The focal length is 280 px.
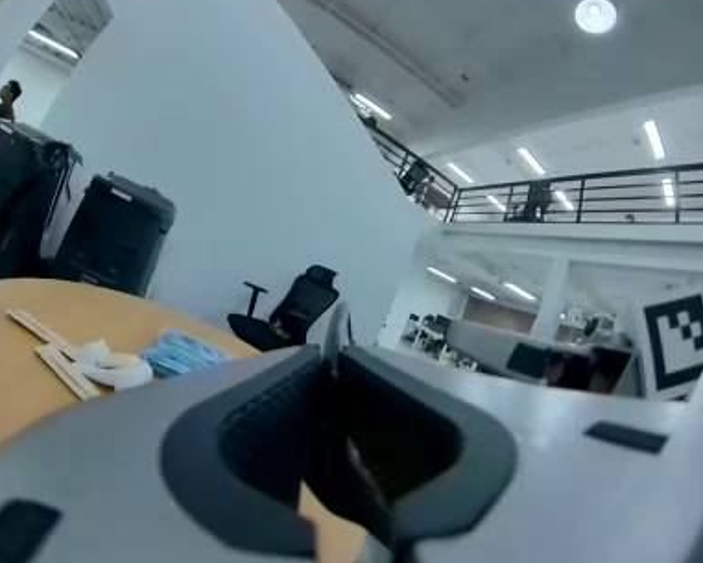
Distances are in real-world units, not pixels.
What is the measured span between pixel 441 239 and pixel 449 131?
9.546 feet

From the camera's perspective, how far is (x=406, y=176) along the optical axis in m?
4.74

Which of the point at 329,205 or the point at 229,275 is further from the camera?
the point at 329,205

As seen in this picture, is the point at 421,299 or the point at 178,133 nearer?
the point at 178,133

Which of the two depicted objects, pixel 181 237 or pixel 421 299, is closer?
pixel 181 237

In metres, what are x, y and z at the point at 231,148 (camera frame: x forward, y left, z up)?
(2.039, 1.027, 1.094)

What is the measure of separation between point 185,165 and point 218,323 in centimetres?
138.4

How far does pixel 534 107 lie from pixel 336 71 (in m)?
4.73

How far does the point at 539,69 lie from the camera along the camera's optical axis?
3660 millimetres

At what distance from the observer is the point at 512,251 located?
151.71 inches

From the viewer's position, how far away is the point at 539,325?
314.2 centimetres

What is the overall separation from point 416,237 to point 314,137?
1.59 m

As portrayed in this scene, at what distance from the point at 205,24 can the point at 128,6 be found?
0.79 meters

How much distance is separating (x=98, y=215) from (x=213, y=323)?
52.03 inches

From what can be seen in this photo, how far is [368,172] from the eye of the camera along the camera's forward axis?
2694mm

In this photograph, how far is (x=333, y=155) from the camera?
2480mm

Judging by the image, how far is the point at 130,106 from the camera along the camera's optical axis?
1.56 m

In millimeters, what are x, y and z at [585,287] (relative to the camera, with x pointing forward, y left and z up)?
(4144, -4011, -303)

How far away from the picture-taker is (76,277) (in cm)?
120.5

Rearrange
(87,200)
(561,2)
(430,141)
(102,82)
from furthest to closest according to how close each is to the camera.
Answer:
(430,141)
(561,2)
(102,82)
(87,200)

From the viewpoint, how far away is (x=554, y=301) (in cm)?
307.0

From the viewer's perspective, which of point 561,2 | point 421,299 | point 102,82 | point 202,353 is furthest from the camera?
point 421,299

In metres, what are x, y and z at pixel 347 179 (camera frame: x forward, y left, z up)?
(2.602, 0.031, 0.991)
